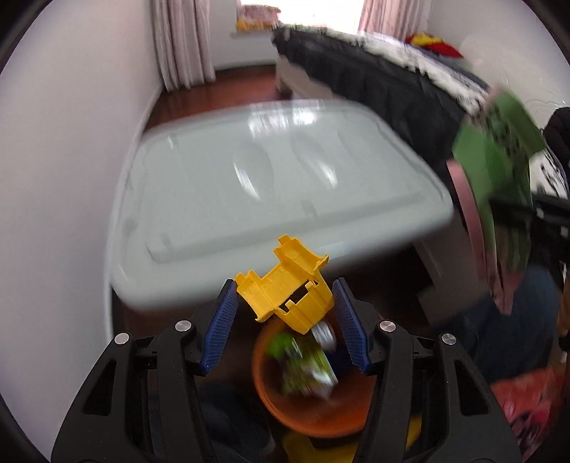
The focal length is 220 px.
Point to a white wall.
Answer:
(64, 178)

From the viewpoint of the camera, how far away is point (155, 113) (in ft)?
4.067

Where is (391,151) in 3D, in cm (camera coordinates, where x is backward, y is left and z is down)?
(-43.8, -24.0, -18.6)

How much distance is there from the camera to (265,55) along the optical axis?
167.1cm

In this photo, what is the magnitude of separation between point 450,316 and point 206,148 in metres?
0.768

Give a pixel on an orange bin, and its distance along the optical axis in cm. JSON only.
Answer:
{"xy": [310, 417], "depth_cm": 35.6}

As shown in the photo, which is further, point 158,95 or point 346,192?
point 158,95

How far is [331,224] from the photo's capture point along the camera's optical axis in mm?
311

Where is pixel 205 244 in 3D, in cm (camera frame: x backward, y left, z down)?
(-28.2, 11.0, 1.7)

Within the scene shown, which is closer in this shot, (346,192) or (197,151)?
(346,192)

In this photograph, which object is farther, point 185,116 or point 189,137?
point 185,116

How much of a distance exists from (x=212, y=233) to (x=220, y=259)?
0.144 ft

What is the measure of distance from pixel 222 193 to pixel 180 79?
6.297 ft

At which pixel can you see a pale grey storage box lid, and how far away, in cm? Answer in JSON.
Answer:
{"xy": [271, 178], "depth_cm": 36.0}

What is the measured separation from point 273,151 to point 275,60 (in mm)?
2109

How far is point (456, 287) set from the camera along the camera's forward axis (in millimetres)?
446

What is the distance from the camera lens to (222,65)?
5.243ft

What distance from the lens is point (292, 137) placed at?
0.435 metres

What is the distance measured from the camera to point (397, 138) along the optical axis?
468 mm

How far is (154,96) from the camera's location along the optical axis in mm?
1237
